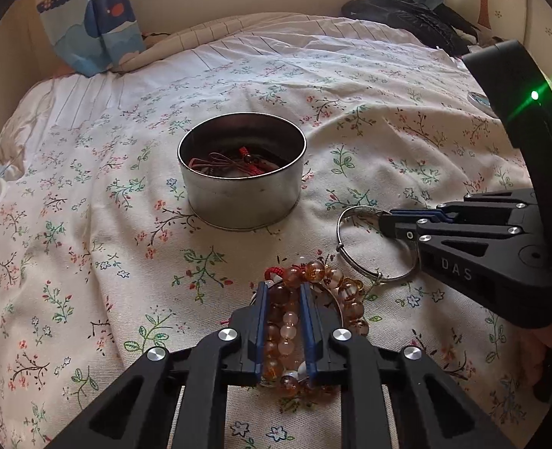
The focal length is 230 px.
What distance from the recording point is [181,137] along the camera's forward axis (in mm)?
244

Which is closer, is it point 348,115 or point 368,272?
point 368,272

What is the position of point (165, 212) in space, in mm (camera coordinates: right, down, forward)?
(-91, -10, 178)

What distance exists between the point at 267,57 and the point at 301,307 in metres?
0.518

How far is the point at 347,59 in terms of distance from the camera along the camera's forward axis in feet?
1.250

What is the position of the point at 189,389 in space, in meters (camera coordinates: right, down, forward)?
(-0.024, 0.045, 0.049)

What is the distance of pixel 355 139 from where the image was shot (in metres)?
0.223

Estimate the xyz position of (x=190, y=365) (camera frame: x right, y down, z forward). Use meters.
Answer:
(-0.027, 0.043, 0.059)

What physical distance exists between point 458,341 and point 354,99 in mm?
267

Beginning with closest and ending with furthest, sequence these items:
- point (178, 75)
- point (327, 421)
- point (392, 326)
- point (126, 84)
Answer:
point (327, 421)
point (392, 326)
point (178, 75)
point (126, 84)

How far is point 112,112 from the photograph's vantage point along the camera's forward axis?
379mm

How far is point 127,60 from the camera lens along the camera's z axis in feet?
1.802

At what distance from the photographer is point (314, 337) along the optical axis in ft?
0.250

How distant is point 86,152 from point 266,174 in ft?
1.113

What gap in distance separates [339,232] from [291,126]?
96 mm

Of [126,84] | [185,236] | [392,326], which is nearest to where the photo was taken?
[392,326]

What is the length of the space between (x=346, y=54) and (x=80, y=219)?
0.555 m

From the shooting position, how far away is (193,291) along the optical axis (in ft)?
0.462

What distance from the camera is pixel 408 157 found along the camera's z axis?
19.9 cm

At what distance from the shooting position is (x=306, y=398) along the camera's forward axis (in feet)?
0.308

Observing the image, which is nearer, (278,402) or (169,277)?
(278,402)

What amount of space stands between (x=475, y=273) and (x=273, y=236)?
0.430 ft
